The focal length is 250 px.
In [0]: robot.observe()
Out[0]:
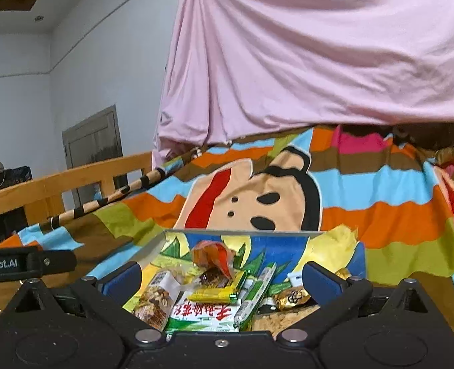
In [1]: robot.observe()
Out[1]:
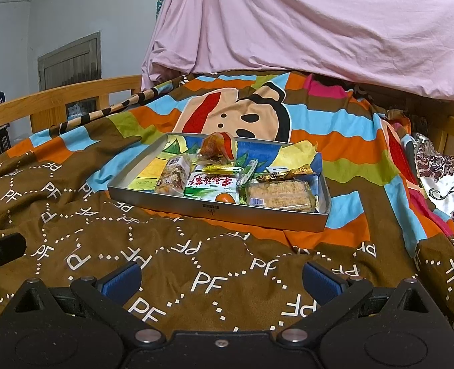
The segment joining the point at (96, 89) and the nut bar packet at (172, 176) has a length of 54.9cm.
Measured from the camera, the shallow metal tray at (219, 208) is 35.0cm away.
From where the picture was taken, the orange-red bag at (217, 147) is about 44.9cm away.
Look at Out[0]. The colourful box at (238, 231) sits 42.2cm from the camera.
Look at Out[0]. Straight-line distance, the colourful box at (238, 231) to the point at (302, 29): 60.5cm.
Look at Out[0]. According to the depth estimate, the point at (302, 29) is 60.8cm from the camera.
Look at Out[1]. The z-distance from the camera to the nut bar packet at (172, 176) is 39.9cm.
